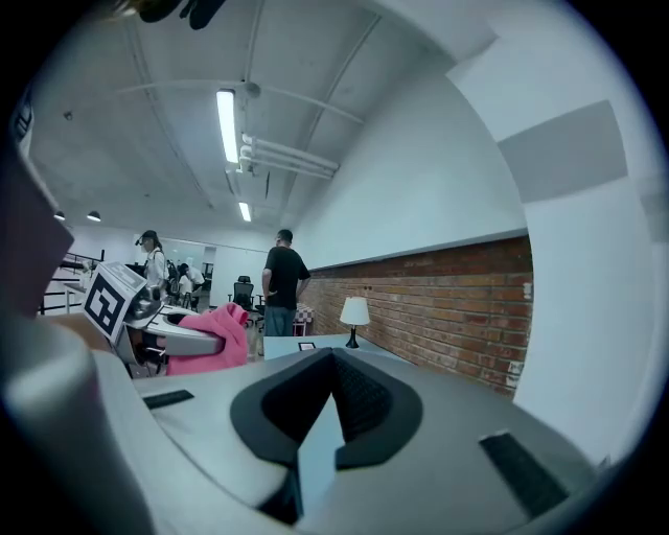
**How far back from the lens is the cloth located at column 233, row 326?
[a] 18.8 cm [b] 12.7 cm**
a

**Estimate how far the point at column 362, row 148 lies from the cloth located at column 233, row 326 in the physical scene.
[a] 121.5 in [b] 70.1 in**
b

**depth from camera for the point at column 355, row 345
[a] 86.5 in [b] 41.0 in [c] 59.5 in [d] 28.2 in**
b

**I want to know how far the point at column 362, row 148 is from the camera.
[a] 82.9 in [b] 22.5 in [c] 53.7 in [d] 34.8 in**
c

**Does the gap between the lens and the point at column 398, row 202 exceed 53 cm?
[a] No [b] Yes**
b

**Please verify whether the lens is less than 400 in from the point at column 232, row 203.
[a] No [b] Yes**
b

